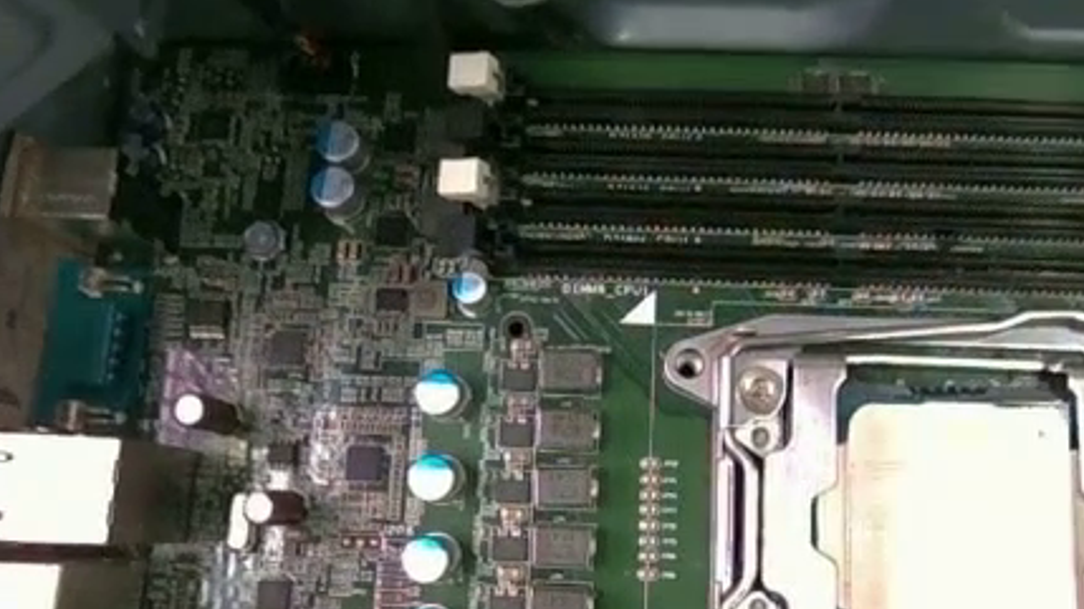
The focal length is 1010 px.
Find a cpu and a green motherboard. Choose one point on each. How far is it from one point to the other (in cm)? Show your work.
Cpu: pixel (958, 534), depth ~ 17.0 cm
Green motherboard: pixel (324, 453), depth ~ 18.3 cm
Difference in the image plane ~ 11.2 cm
Depth difference = 18.3 - 17.0 = 1.3 cm
Straight-line distance = sqrt(difference in the image plane**2 + depth difference**2) = sqrt(11.2**2 + 1.3**2) = 11.3 cm
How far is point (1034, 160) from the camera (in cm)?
19.0
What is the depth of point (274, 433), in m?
0.184
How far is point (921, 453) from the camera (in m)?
0.174
